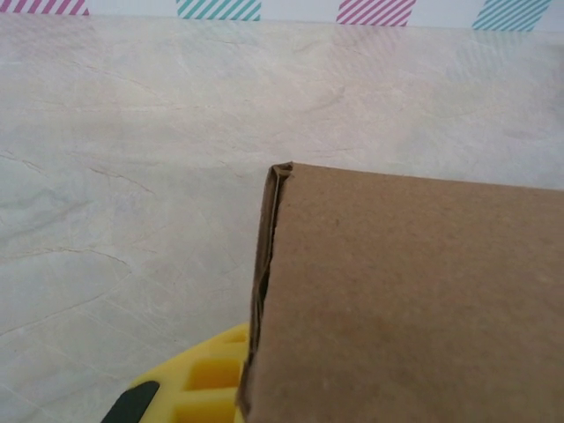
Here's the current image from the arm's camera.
Question: Determine whether the point at (110, 298) is located at a distance greater than 0.097 m from the camera. Reply YES or NO.
Answer: YES

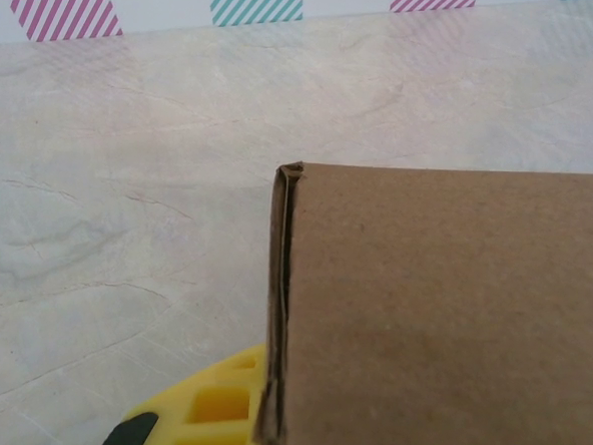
Question: Determine whether the point at (313, 38) is located at a distance greater than 0.2 m from the camera. Reply YES or NO.
Answer: YES

